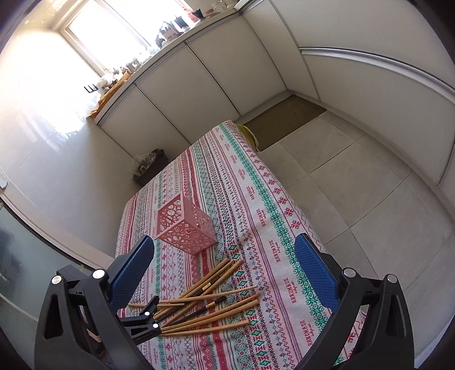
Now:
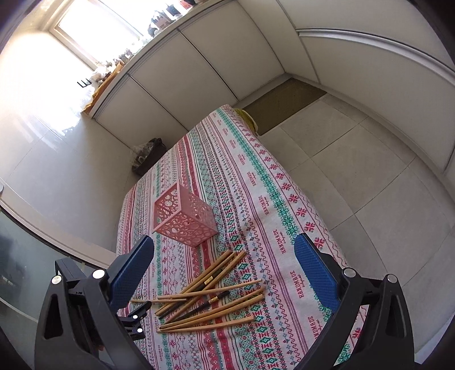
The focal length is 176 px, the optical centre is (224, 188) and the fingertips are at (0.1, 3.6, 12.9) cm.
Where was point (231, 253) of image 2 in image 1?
[229, 261]
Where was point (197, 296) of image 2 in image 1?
[195, 301]
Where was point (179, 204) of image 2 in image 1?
[182, 213]
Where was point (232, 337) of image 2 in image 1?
[227, 341]
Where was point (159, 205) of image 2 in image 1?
[162, 213]
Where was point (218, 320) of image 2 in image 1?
[214, 324]
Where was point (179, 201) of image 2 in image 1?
[182, 211]
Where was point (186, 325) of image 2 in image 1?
[183, 329]
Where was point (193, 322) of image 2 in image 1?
[190, 326]
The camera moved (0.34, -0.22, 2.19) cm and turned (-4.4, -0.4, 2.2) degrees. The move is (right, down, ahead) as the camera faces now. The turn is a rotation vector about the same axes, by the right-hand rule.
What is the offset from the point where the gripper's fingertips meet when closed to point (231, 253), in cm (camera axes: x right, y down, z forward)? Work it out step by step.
Match in image 1: (229, 261)
Lens distortion: small
With the camera's turn undone = (229, 261) rotated by (4.4, 0.4, -2.2) degrees = (233, 245)
Parallax in y = 245 - 253 = -8 px, too small to triangulate
Depth by eye ~ 27.9 cm
Right of the camera ~ 1.2 cm
Down from the camera ~ 10.8 cm
From the fingertips = (right, down, depth) - fingertips = (1.2, 10.8, 27.9) - (0.1, 3.6, 12.9) = (1.1, 7.2, 15.0) cm
Between the fingers? no
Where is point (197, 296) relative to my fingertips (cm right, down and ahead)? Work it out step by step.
Match in image 1: (195, 301)
Lens distortion: too large to triangulate
Depth by eye ~ 26.0 cm
Right of the camera ~ -4.6 cm
Down from the camera ~ 18.6 cm
From the fingertips = (right, down, depth) - fingertips = (-4.6, 18.6, 26.0) - (0.1, 3.6, 12.9) = (-4.7, 15.0, 13.1) cm
Between the fingers? no
